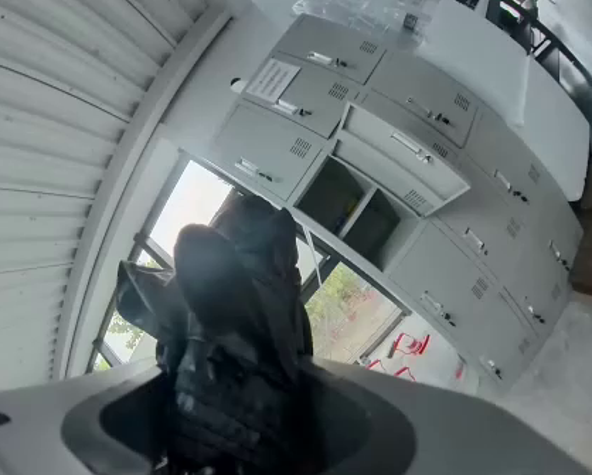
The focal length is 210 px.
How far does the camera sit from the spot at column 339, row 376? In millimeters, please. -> around 83mm
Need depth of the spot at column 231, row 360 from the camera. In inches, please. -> around 3in
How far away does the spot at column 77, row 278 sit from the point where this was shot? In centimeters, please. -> around 131cm
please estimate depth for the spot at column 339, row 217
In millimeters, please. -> around 1177mm
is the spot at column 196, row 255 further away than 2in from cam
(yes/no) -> yes
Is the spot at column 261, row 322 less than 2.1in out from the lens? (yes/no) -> no
